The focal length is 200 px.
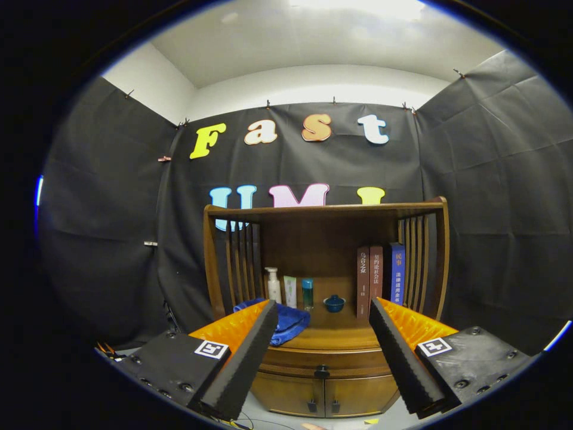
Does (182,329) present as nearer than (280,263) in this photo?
No

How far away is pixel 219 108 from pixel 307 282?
1.738 m

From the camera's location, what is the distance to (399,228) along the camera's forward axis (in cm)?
63.1

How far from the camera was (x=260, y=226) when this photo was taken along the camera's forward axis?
2.544ft

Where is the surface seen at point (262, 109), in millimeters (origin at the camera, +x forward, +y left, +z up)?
(1324, 232, 943)

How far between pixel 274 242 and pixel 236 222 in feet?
0.779

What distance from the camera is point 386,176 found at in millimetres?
1057

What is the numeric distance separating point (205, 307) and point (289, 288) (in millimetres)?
923

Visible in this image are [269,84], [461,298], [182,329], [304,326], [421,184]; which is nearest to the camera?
[304,326]

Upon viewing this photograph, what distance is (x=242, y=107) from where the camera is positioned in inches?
54.77

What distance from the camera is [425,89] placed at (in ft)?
3.751

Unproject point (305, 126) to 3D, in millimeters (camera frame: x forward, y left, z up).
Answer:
(1219, -106, 702)

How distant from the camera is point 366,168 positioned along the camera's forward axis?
1.090 metres

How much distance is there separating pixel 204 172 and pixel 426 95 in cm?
206.5

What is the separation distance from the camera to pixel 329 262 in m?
0.697

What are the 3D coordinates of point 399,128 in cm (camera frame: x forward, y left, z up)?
(109.8, -76.2, 73.0)

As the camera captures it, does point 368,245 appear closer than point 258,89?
Yes

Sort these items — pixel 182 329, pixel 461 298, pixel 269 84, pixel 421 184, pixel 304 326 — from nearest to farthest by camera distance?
pixel 304 326 → pixel 461 298 → pixel 421 184 → pixel 182 329 → pixel 269 84

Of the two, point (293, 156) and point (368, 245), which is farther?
point (293, 156)

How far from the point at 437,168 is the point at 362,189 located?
527 mm

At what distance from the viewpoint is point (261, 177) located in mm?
1203

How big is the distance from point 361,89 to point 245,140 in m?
1.090

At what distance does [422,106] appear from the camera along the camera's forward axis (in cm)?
98.7
